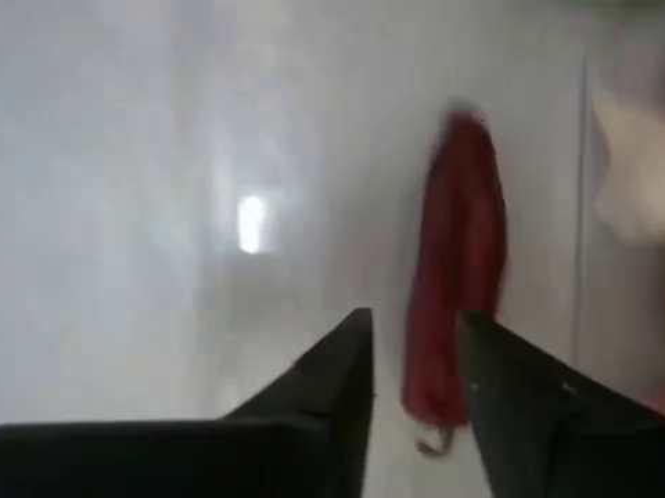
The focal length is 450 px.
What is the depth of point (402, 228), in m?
0.198
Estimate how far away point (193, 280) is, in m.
0.191
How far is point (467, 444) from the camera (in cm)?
20.5
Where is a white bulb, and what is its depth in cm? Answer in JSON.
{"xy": [647, 165], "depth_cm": 20.2}
